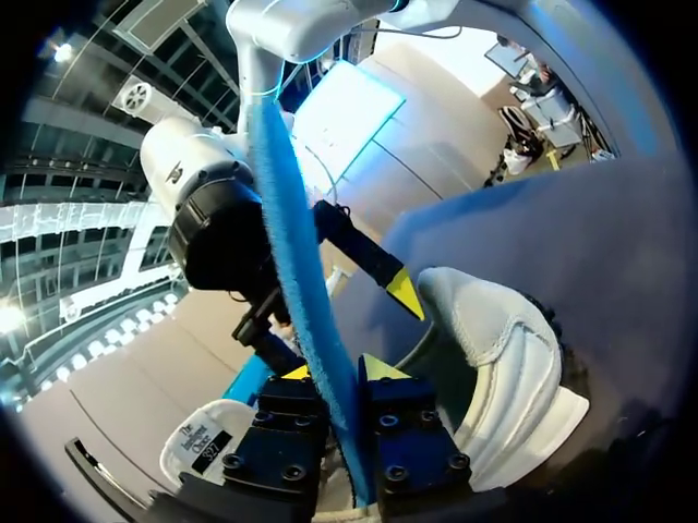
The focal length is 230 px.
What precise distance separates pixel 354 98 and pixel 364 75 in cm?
22.8

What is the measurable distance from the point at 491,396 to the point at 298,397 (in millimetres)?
67

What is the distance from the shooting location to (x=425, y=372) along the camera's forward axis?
0.218m

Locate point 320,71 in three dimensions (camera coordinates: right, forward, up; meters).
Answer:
(-0.564, 3.476, 4.051)

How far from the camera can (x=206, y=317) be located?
7.203ft

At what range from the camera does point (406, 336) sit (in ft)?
1.001

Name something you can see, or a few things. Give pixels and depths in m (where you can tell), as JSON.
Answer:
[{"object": "insole", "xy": [311, 305]}, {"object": "white shoe", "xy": [496, 360], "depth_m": 0.062}]

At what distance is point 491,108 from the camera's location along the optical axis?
1.868 meters

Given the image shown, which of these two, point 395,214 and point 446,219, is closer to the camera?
point 446,219

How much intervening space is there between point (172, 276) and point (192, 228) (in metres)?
6.476

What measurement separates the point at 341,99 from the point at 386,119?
390 millimetres

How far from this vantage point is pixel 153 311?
3.909 metres

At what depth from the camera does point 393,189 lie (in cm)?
196.5

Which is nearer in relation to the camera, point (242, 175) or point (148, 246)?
point (242, 175)

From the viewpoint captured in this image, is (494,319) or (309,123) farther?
(309,123)

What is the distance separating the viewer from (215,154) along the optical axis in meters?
0.174

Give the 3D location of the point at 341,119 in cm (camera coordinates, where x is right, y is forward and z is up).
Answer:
(-4.3, 154.8, 116.0)

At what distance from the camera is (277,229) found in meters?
0.068
